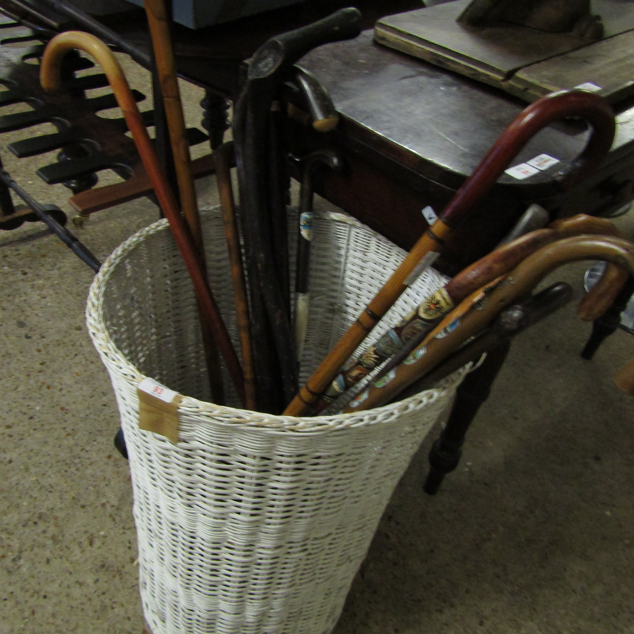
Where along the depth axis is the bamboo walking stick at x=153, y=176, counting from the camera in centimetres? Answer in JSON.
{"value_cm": 95.6}

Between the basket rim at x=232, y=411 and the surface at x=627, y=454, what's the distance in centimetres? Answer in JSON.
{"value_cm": 99.6}

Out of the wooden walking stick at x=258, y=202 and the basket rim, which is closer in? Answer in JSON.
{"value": "basket rim"}

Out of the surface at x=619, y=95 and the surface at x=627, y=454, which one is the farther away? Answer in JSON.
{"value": "surface at x=627, y=454"}

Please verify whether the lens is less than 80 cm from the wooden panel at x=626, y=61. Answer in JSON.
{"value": false}

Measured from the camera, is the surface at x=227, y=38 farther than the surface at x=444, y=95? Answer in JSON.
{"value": true}

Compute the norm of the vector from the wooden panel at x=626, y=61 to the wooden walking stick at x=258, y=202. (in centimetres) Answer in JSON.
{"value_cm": 51.3}

